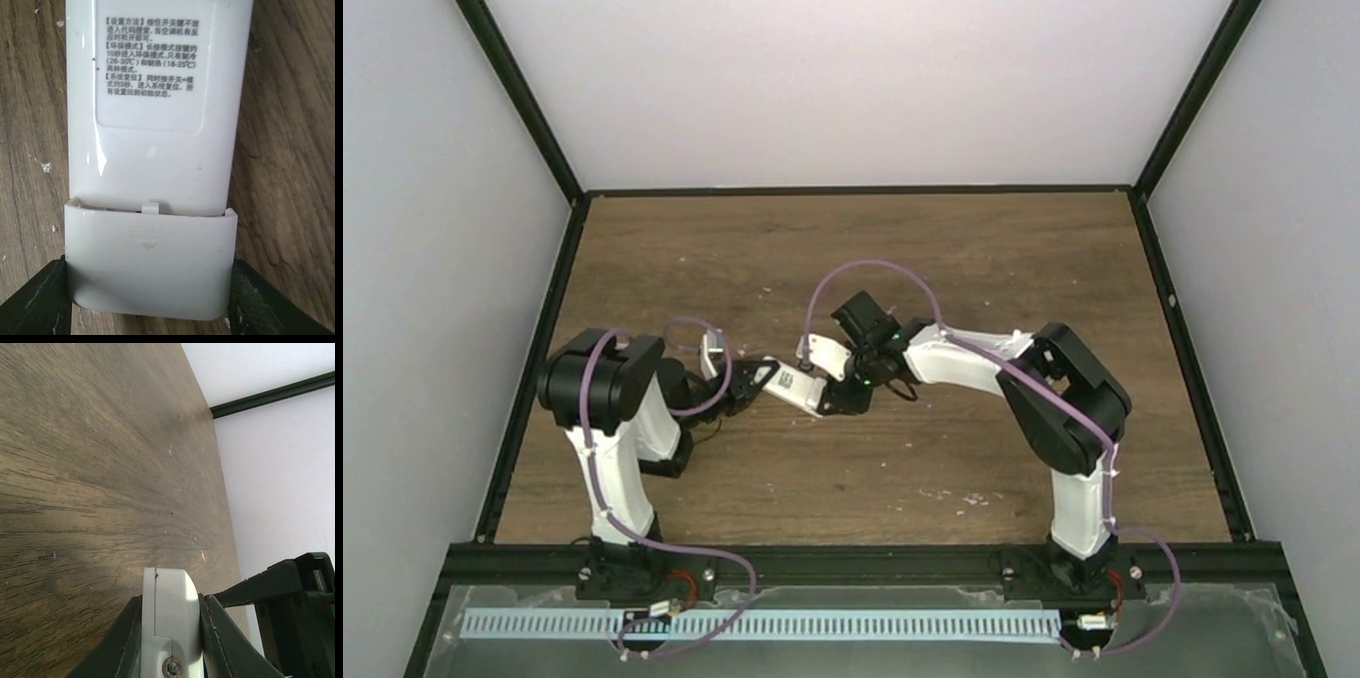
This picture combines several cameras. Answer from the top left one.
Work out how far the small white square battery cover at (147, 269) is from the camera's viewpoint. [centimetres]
8.7 cm
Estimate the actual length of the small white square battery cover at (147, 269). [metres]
0.052 m
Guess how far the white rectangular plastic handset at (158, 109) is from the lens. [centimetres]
8.1 cm
